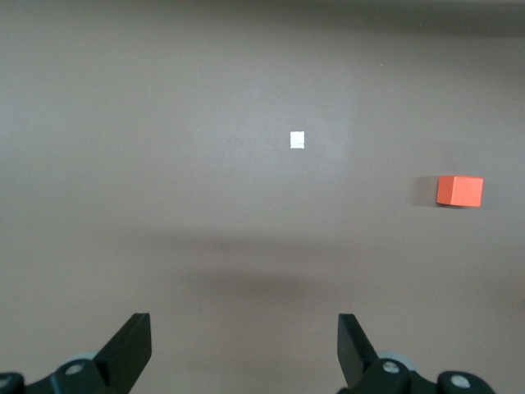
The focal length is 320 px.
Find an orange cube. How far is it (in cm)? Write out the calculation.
Pixel: (458, 190)
Edges: (458, 205), (461, 175)
Size in pixels = √((461 − 458)² + (205 − 175)²) = 30 px
True size ≈ 4.9 cm
Depth = focal length × true size ÷ size in pixels = 320 × 4.9 ÷ 30 = 52.3 cm
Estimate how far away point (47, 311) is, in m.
0.588
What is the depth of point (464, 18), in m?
0.549
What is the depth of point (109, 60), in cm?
55.4
